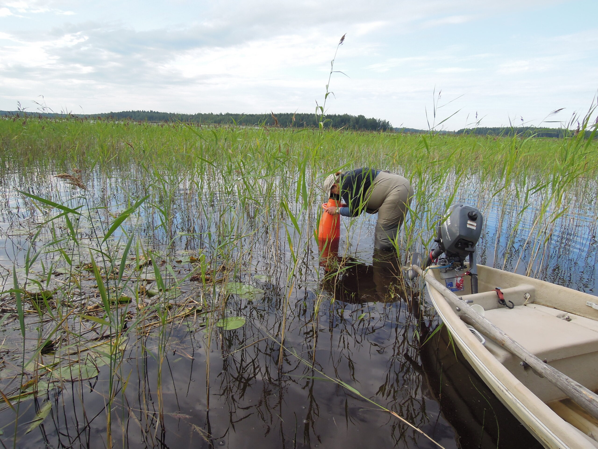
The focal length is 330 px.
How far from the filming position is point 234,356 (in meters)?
2.29

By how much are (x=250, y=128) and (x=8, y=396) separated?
485cm

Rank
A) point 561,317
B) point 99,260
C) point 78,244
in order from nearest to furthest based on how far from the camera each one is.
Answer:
1. point 78,244
2. point 561,317
3. point 99,260

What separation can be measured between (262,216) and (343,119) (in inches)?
294

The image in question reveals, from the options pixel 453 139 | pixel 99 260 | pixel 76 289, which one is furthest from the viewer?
pixel 453 139

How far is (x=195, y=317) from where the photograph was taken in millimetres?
2654

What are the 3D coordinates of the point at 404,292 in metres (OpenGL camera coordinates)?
(1.10, -0.71, -3.42)

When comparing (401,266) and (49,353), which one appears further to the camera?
(401,266)

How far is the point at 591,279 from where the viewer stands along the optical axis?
3787 mm

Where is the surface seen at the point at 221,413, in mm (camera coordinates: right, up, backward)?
(-439, -1072, -1856)

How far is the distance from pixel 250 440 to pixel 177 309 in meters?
1.36

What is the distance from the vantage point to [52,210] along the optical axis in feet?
15.9

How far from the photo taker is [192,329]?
2566 millimetres

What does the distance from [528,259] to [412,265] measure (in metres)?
2.47

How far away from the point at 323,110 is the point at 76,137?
615 centimetres

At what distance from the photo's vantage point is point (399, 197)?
4.43m

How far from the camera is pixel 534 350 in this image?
1932 millimetres

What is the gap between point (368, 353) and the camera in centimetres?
241

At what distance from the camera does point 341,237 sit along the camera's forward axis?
499 centimetres

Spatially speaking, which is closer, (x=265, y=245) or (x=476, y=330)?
(x=476, y=330)

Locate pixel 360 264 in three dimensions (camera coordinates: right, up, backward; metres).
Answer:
(0.77, -0.50, -4.09)

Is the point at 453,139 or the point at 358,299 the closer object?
the point at 358,299

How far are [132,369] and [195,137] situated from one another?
4007mm
